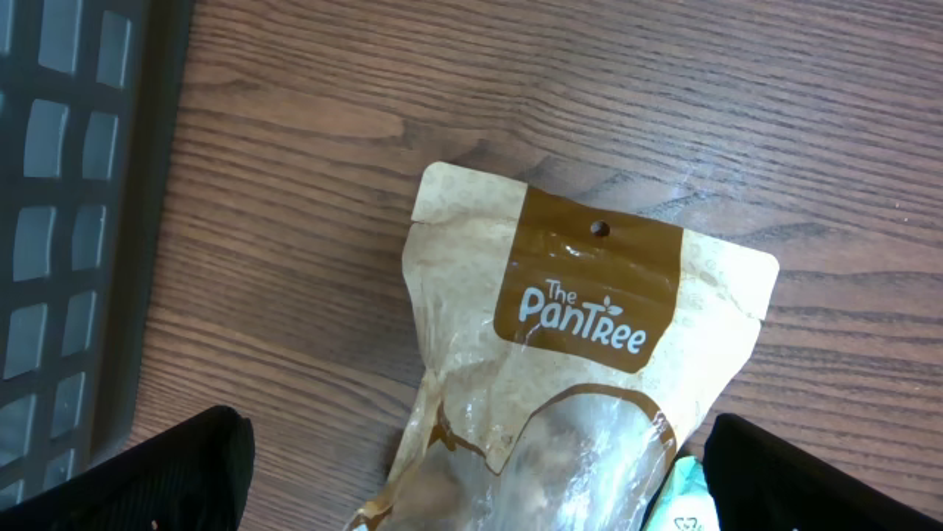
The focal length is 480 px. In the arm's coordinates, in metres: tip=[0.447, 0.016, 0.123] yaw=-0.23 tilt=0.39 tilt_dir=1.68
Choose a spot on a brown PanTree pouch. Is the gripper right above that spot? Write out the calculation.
Brown PanTree pouch: pixel (591, 309)
Where the gripper would land: (501, 336)
Error right in the picture ≈ 0.034 m
Error up in the picture ≈ 0.010 m
Picture right, in the arm's axes = (cos(yaw), sin(yaw)) = (cos(-0.23), sin(-0.23)) = (0.974, -0.228)
Picture up, in the arm's axes = (-sin(yaw), cos(yaw)) = (0.228, 0.974)
Move = error right × picture right + error up × picture up = 0.034 × (0.974, -0.228) + 0.010 × (0.228, 0.974) = (0.035, 0.002) m
Target = tip + move = (0.447, 0.016) + (0.035, 0.002) = (0.482, 0.018) m
Distance to move = √(0.035² + 0.002²) = 0.035 m
Lined up (within 0.02 m)? 0.035 ≥ 0.02, so no
